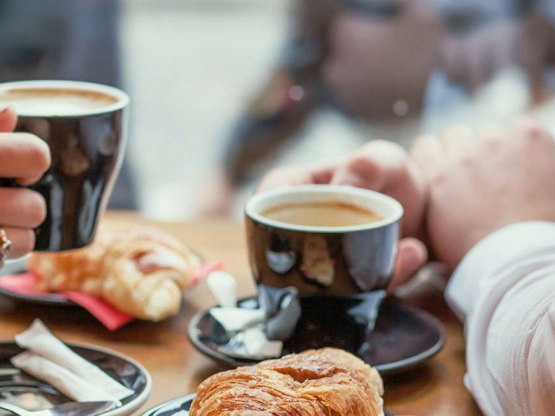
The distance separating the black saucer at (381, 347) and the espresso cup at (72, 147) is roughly 222 millimetres.
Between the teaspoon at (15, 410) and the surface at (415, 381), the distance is 240 millimetres.
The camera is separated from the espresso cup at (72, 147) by 778 millimetres.
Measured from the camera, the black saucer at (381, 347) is 838 millimetres away.
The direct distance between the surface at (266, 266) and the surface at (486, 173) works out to 194 millimetres.
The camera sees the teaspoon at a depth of 726 millimetres.
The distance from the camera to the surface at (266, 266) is 820 millimetres.
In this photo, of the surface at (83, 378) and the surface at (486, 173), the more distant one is the surface at (486, 173).
